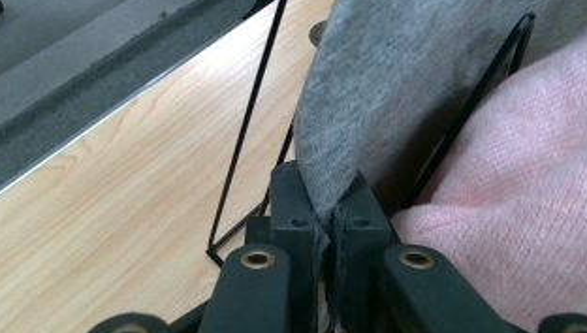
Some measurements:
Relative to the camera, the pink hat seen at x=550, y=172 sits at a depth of 10.5 centimeters.
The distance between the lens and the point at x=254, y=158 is 31.5 centimeters.
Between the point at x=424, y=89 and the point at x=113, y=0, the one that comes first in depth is the point at x=424, y=89.
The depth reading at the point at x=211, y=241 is 26.5 centimeters.
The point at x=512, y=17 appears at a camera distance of 12.2 centimeters.
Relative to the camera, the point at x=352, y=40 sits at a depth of 8.1 centimeters.
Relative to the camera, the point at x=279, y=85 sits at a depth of 35.8 centimeters.
